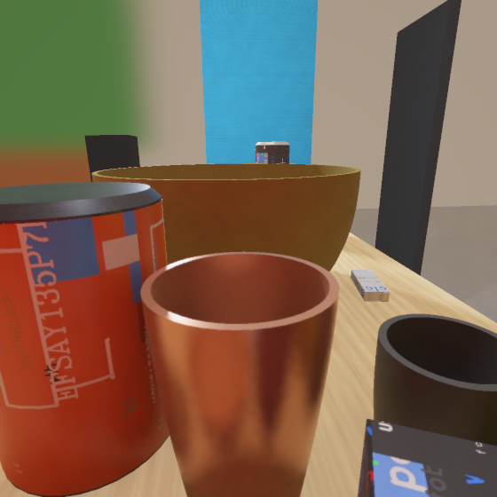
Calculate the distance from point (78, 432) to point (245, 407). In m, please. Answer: Around 0.068m
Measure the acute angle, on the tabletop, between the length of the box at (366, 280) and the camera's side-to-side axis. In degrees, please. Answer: Around 85 deg
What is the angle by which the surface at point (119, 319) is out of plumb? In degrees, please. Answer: Around 0 deg
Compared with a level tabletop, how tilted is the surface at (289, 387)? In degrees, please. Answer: Around 86 deg
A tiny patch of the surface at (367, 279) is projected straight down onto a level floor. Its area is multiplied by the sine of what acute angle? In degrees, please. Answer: Around 90 deg
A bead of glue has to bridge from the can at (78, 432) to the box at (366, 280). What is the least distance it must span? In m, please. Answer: Around 0.175m
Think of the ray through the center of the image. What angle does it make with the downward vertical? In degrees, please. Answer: Around 73 deg
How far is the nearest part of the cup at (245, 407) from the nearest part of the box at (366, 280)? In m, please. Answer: Around 0.159m
